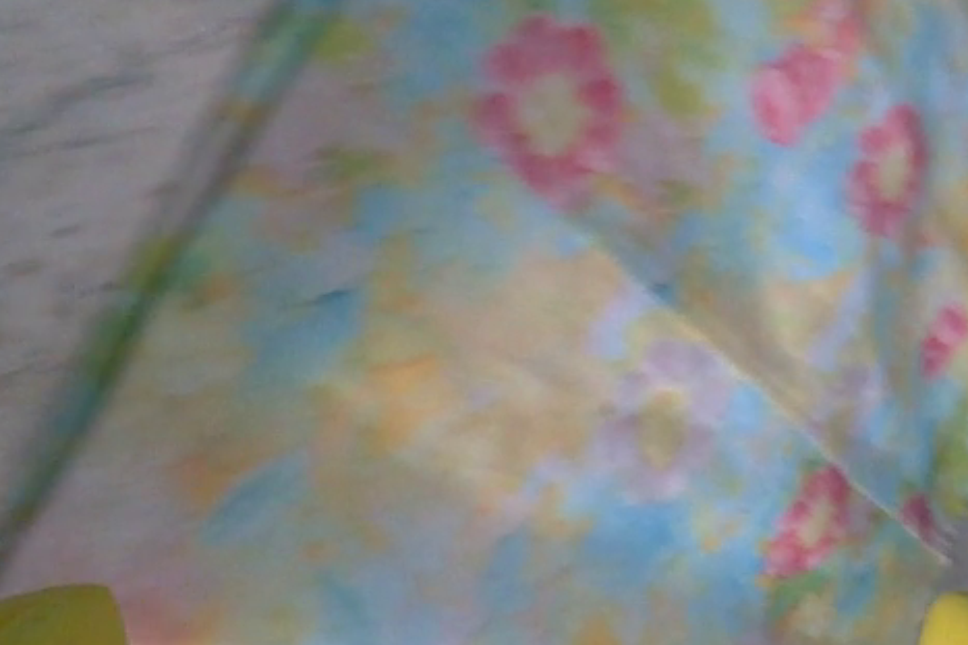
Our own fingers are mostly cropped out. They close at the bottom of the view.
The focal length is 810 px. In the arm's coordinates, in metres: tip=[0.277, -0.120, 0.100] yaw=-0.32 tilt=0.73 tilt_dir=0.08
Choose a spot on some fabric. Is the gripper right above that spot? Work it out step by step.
Fabric: pixel (577, 349)
Where the gripper would land: (234, 435)
Gap right in the picture ~ 0.092 m
Gap up in the picture ~ 0.005 m
Picture right, in the arm's axes = (cos(yaw), sin(yaw)) = (cos(-0.32), sin(-0.32)) = (0.949, -0.315)
Picture up, in the arm's axes = (-sin(yaw), cos(yaw)) = (0.315, 0.949)
Move = gap right * picture right + gap up * picture up = 0.092 * (0.949, -0.315) + 0.005 * (0.315, 0.949) = (0.089, -0.024) m
New position = tip + move = (0.277, -0.120) + (0.089, -0.024) = (0.366, -0.144) m
Distance to move = sqrt(0.089**2 + (-0.024)**2) = 0.092 m
Lined up (within 0.02 m)? 0.092 >= 0.02, so no
